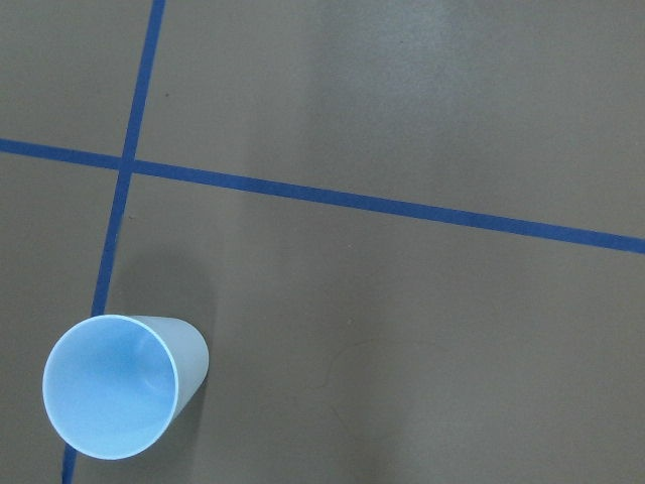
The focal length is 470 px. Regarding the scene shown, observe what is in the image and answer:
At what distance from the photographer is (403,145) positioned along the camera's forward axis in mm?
334

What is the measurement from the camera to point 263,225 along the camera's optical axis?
337 millimetres

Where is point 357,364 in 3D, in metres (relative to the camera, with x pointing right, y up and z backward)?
(0.025, -0.086, -0.326)

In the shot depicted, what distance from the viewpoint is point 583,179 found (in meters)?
0.324

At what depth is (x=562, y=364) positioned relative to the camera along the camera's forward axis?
317mm

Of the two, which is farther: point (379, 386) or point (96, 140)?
point (96, 140)

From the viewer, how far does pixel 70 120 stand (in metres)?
0.354

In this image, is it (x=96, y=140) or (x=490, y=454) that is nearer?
(x=490, y=454)

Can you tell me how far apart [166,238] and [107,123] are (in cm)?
10.0

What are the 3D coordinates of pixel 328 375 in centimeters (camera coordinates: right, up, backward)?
(0.5, -9.4, -32.7)

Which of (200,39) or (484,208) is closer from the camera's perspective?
(484,208)

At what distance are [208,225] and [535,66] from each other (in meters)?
0.261

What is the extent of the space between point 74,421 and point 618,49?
0.426 meters

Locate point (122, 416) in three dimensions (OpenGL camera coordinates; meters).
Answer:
(-0.124, -0.109, -0.290)

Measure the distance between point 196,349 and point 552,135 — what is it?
0.286m

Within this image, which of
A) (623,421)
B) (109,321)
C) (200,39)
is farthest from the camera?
(200,39)

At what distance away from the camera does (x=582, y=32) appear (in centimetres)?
33.0

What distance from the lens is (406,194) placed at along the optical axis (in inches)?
13.06

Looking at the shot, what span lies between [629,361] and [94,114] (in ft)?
1.381

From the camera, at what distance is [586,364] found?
0.316 meters

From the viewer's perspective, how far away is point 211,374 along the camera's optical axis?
33.4cm

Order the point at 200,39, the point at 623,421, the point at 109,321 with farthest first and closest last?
the point at 200,39, the point at 623,421, the point at 109,321

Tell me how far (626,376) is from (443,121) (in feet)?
0.700
